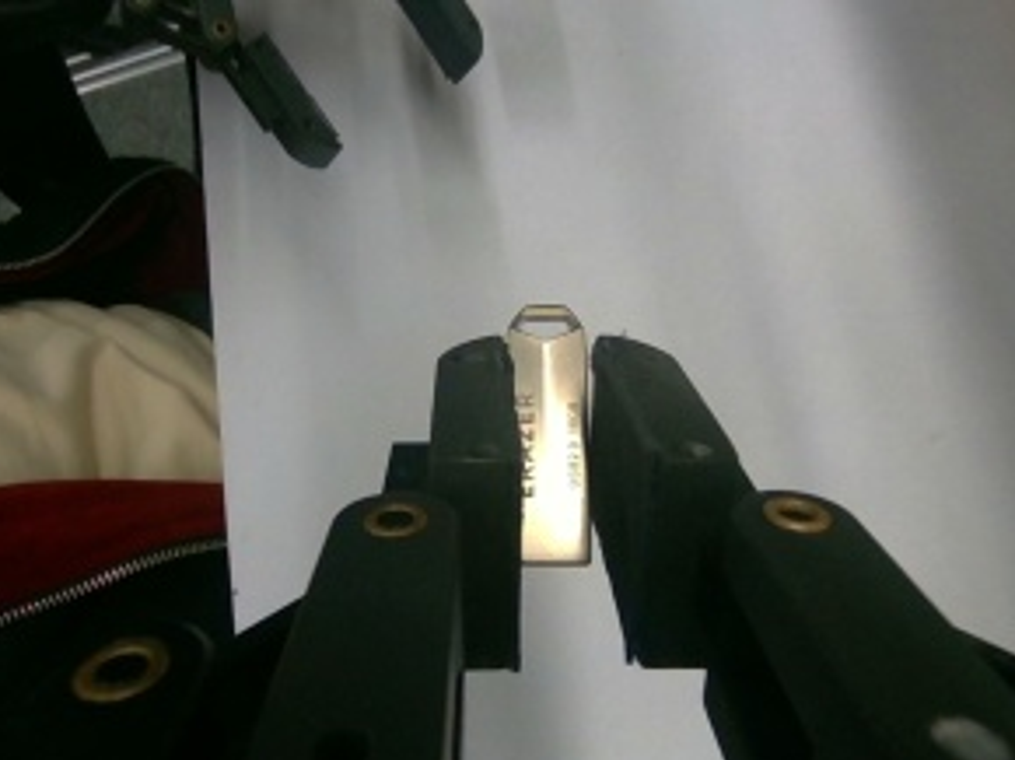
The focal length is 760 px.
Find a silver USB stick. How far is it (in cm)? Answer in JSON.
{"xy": [551, 436], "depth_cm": 9.8}
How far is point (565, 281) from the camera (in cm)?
28.5
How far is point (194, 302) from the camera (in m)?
0.452
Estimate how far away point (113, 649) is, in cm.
6.1
